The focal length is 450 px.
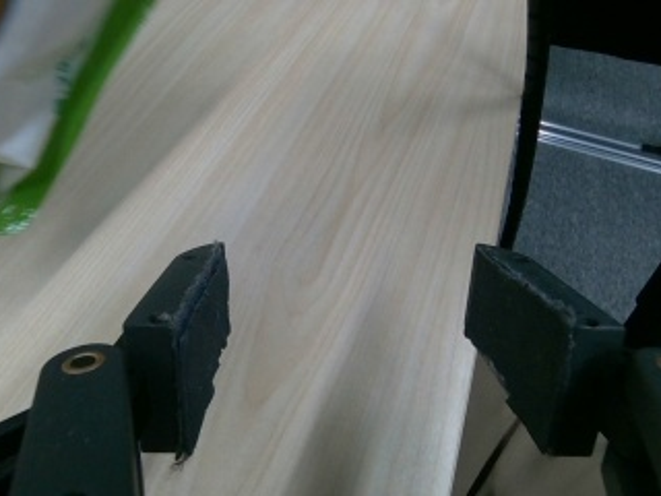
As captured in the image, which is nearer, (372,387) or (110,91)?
(372,387)

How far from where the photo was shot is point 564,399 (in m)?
0.074

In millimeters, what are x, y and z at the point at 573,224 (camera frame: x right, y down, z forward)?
(559, -55, 1057)

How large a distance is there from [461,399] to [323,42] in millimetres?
228

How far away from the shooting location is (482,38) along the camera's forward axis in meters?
0.296

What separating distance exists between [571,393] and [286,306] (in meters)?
0.117

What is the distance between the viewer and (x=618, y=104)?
132.2cm

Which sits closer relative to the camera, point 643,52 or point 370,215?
point 370,215

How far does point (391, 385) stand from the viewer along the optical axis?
6.32 inches

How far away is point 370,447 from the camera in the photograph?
0.486 ft

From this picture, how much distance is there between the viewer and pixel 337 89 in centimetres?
25.6

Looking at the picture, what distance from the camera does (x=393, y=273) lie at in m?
0.187

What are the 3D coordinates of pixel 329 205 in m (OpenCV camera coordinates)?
(-0.001, -0.019, 0.207)

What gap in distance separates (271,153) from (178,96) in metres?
0.071

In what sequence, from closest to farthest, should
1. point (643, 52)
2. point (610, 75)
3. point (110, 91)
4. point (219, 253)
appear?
point (219, 253) < point (110, 91) < point (643, 52) < point (610, 75)

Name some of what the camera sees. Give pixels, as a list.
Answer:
- green bag (27,104)

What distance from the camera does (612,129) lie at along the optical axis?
1257 millimetres

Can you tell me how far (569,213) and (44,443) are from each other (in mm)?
1188
